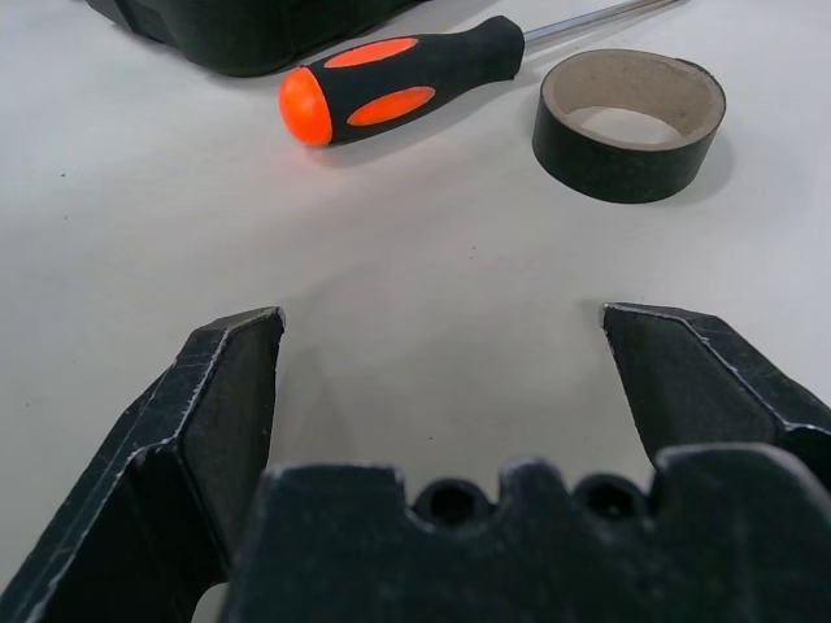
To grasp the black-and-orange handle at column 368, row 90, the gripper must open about 2 centimetres.
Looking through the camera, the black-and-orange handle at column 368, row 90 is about 15 centimetres away.
